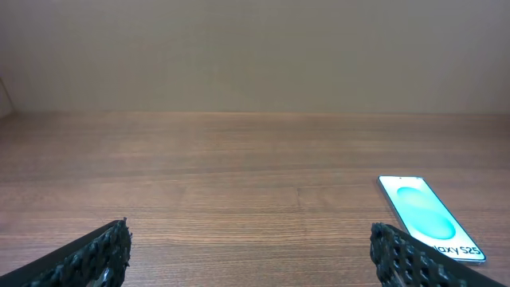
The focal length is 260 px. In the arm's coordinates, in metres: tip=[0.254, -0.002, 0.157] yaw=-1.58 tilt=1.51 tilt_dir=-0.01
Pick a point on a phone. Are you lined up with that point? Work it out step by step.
Phone: pixel (431, 224)
Where the gripper would land if lowered vertically: below the image
Offset right in the image ≈ 0.223 m
Offset up in the image ≈ 0.162 m
Image right, in the arm's axes = (cos(yaw), sin(yaw)) = (cos(-1.58), sin(-1.58)) = (-0.009, -1.000)
Image up, in the arm's axes = (-sin(yaw), cos(yaw)) = (1.000, -0.009)
Move = offset right × image right + offset up × image up = 0.223 × (-0.009, -1.000) + 0.162 × (1.000, -0.009) = (0.160, -0.224) m
New position = tip + move = (0.254, -0.002) + (0.160, -0.224) = (0.414, -0.226) m
Length of the move = √(0.160² + (-0.224)²) = 0.275 m
Lined up (within 0.02 m)? 0.275 ≥ 0.02, so no
